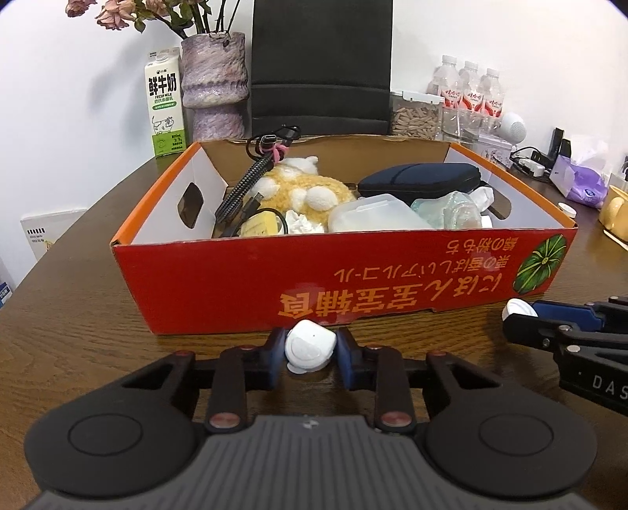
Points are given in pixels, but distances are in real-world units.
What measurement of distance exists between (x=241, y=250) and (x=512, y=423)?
0.125 metres

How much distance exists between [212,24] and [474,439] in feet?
2.033

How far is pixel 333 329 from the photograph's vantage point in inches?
7.02

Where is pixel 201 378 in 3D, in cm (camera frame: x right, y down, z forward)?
(-3.9, 4.1, 9.3)

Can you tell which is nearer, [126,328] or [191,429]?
[191,429]

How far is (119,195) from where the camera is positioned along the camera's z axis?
369 mm

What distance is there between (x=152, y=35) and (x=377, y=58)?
1.677 ft

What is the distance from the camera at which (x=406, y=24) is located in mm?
457

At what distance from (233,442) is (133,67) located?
782 mm

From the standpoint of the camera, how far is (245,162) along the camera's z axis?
328mm

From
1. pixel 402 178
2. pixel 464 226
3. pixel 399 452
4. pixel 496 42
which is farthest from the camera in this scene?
pixel 496 42

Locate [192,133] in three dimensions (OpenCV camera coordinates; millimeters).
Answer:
(-257, -278, 554)

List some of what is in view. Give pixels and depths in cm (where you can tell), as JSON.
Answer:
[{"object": "milk carton", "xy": [165, 114], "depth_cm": 48.4}, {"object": "dark pouch", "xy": [420, 179], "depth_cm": 24.8}, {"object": "red cardboard box", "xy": [243, 283], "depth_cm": 14.8}, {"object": "tissue pack", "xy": [585, 184]}, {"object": "purple vase", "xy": [214, 82], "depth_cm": 43.4}, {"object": "plush toy", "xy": [302, 188], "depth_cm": 24.1}]

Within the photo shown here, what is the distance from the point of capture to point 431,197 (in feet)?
0.768

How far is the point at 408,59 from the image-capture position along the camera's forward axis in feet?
1.671

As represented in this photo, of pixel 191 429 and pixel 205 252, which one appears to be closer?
pixel 191 429

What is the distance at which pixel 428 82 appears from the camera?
0.538 m

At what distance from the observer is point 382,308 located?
0.579 ft
